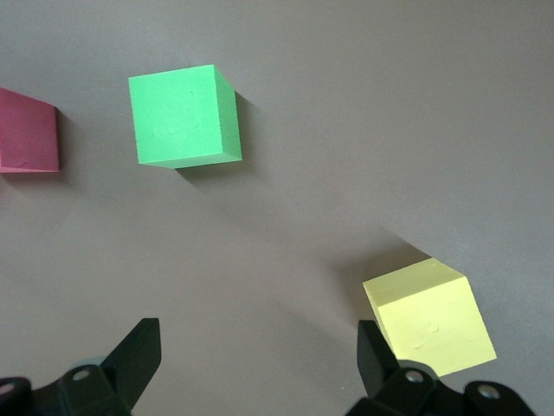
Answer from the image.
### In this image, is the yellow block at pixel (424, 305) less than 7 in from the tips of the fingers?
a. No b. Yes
b.

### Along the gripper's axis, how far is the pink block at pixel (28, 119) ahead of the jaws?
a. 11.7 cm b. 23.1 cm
a.

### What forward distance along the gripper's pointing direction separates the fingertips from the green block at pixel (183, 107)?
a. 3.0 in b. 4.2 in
a.

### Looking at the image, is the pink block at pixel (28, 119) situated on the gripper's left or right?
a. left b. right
a.

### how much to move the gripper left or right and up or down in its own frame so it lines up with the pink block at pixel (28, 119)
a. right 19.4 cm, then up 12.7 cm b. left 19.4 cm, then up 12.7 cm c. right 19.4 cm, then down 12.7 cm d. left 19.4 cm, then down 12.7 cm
b.

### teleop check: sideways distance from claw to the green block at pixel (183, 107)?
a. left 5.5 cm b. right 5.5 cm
a.

